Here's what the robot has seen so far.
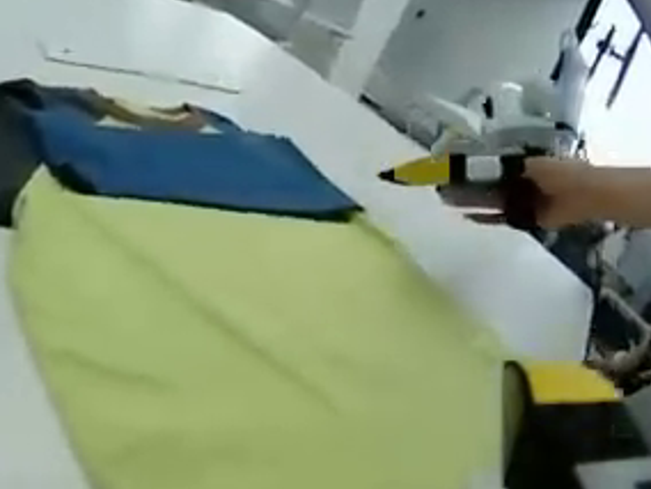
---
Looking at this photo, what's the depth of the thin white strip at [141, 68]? 540 millimetres.
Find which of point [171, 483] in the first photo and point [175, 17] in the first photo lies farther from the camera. Point [175, 17] in the first photo is farther.
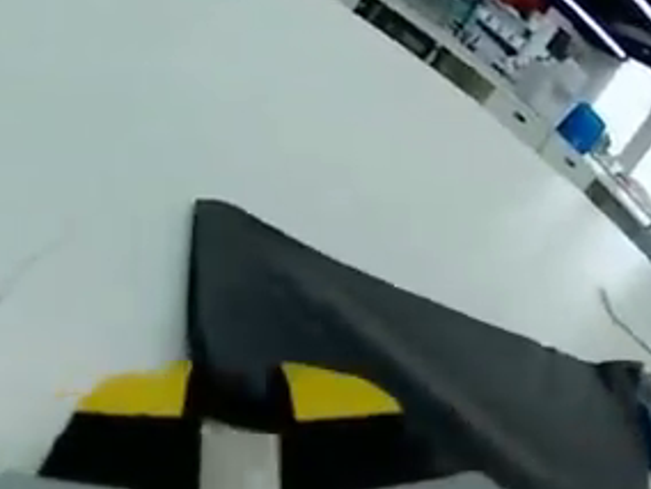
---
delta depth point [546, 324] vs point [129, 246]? Around 177 millimetres deeper.
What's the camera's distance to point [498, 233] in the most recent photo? Point [498, 233] in the most recent photo sits about 401 millimetres away.
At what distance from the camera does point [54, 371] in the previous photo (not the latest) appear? It's roughly 184 millimetres from the lens.
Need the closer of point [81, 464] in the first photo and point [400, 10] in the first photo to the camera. Point [81, 464] in the first photo.
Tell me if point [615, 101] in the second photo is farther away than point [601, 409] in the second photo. yes
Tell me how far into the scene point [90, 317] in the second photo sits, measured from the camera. Close to 123 millimetres.
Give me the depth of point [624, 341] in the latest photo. I'd estimate 438 millimetres.
